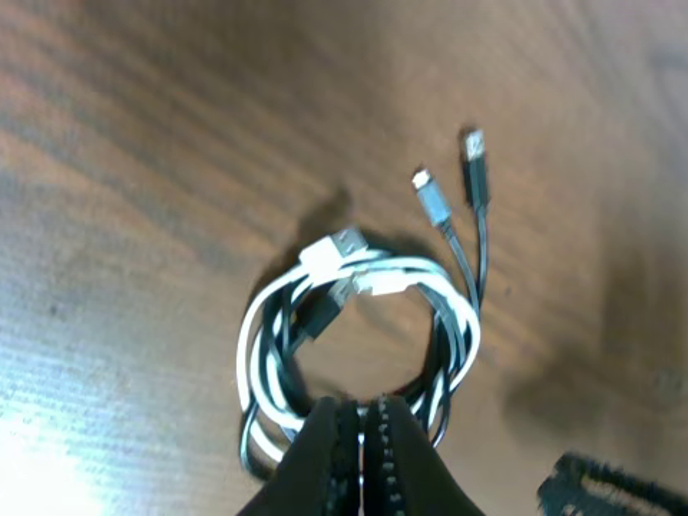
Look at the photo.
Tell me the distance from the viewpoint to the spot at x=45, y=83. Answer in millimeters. 160 mm.
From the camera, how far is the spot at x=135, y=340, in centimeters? 18.6 cm.
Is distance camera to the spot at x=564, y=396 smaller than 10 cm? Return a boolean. False
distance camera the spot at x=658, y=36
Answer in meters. 0.318 m.
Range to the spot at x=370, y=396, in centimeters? 24.4 cm.
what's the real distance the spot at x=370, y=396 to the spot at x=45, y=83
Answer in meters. 0.193 m.
